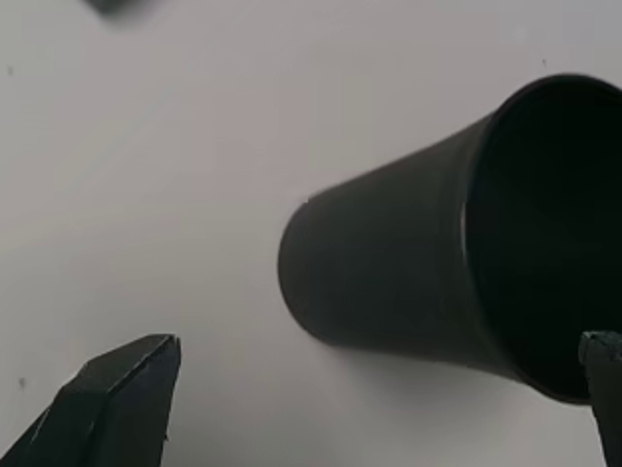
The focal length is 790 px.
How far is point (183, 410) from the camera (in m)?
0.260
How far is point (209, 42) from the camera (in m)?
0.267
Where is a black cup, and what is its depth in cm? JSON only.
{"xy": [535, 229], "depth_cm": 23.7}
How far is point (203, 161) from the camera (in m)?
0.265
